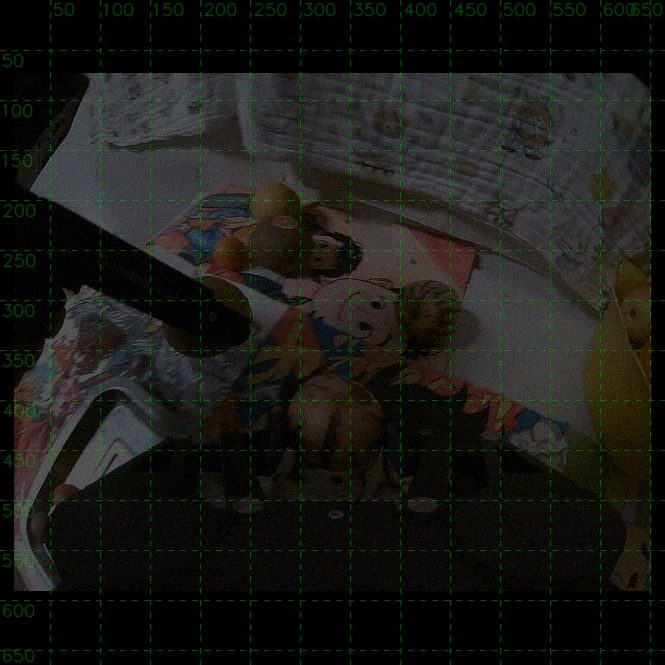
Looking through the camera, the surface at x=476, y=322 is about 26 cm away.
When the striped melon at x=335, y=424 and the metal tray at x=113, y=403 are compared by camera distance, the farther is the metal tray.
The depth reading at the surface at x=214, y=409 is 20 cm.
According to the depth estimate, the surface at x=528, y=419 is 20 cm from the camera.
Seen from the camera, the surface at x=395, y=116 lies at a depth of 20 cm.
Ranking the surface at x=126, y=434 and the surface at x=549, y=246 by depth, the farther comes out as the surface at x=549, y=246.
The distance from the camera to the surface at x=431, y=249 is 30 cm.
